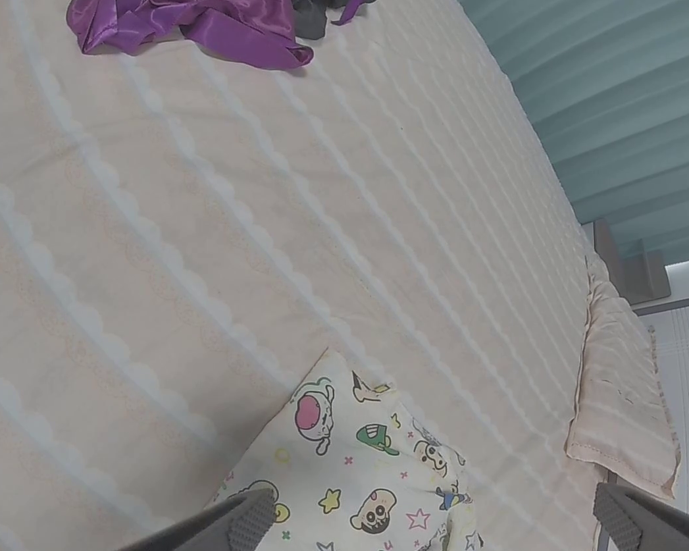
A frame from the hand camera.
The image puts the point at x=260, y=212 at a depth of 13.0 inches.
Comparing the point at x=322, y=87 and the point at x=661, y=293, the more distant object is the point at x=661, y=293.
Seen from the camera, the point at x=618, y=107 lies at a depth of 39.5 inches.
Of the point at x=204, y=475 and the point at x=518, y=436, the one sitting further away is the point at x=518, y=436.
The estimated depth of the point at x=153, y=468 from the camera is 8.4 inches.
